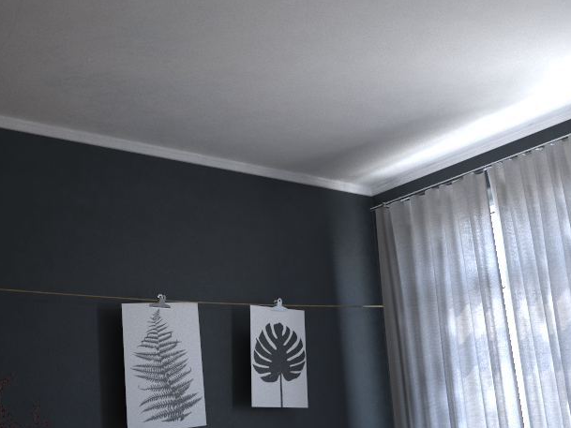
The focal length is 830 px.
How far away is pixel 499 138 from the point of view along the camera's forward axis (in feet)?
16.4

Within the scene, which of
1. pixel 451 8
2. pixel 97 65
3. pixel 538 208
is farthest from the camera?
pixel 538 208

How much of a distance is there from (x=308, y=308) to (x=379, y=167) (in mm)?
1029

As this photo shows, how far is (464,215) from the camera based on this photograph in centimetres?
496

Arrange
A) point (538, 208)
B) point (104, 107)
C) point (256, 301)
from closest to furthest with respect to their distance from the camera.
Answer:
point (104, 107)
point (538, 208)
point (256, 301)

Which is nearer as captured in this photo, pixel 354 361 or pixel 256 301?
pixel 256 301

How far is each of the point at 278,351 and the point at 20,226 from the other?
1.64m

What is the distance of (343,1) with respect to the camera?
11.0ft

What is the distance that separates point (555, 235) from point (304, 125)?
4.85 feet

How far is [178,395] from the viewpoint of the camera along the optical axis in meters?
4.41

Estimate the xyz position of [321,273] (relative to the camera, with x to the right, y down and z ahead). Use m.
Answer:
(0.23, 0.38, 5.38)

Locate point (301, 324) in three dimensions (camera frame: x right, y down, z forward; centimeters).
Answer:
(10, 66, 503)

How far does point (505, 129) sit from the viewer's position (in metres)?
4.90

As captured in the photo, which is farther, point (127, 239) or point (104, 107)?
point (127, 239)

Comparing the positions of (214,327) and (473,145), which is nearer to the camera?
(214,327)

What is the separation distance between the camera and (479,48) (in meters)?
3.85

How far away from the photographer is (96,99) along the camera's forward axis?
4127mm

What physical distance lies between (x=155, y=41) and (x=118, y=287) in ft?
4.82

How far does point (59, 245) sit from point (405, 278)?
215 cm

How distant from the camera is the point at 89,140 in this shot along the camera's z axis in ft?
14.9

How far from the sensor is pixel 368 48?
3.78 m

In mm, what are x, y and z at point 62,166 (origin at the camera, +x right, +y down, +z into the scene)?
(-1192, -256, 4425)

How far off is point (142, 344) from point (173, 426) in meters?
0.45
